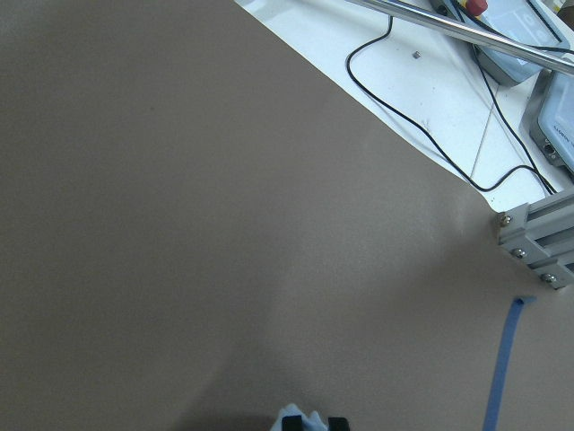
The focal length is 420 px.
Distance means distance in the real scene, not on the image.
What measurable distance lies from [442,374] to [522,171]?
1.339 ft

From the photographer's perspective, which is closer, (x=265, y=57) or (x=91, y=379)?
(x=91, y=379)

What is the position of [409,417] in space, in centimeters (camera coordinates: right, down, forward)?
(6.9, 11.3, 23.6)

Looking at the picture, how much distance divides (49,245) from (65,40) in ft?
0.389

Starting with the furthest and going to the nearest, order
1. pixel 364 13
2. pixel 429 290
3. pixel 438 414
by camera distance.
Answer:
pixel 364 13, pixel 429 290, pixel 438 414

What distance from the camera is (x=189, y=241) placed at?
0.219 metres

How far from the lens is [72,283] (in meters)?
0.188

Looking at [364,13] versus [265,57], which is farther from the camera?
[364,13]

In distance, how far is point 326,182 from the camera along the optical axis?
0.273 m

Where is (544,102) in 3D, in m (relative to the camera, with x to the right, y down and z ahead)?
(0.374, -0.167, 0.604)

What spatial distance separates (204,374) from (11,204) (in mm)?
119

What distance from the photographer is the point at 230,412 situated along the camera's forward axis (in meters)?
0.196

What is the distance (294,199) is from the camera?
0.257 meters

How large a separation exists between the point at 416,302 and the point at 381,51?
369 mm

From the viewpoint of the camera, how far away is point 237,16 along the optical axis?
0.293 metres

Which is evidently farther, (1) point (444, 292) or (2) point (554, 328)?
(2) point (554, 328)

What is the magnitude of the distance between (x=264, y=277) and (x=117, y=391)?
89 millimetres

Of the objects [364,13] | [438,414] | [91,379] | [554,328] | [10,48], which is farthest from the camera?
[364,13]

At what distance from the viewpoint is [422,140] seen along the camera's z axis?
499 millimetres

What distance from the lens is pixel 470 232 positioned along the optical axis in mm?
314

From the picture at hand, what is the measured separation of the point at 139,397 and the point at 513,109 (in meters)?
0.626

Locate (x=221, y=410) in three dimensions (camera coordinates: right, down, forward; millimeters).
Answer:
(-31, 90, 195)

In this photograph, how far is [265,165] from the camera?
0.257 m
